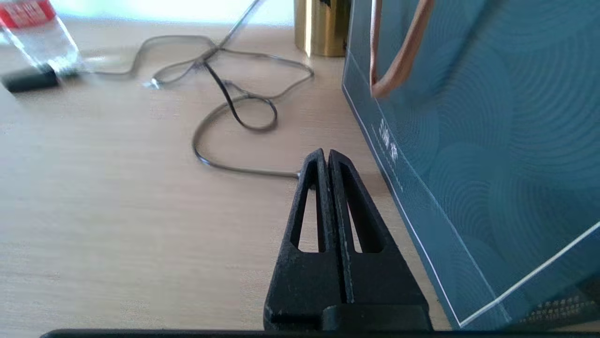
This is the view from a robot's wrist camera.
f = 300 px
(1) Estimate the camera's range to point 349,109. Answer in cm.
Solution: Seen from the camera, point 349,109 lies at a depth of 36.1 cm.
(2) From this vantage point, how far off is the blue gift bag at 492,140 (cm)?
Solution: The blue gift bag at 492,140 has a depth from the camera of 15.2 cm.
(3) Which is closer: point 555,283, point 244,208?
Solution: In the depth comparison of point 555,283 and point 244,208, the closer one is point 555,283.
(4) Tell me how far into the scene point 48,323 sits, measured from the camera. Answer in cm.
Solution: Measured from the camera, point 48,323 is 21.4 cm away.
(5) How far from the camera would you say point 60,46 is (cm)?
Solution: Point 60,46 sits 41.7 cm from the camera.
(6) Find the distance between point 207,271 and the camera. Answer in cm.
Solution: The camera sees point 207,271 at a depth of 23.8 cm.
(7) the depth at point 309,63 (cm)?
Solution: The range from the camera to point 309,63 is 42.7 cm.
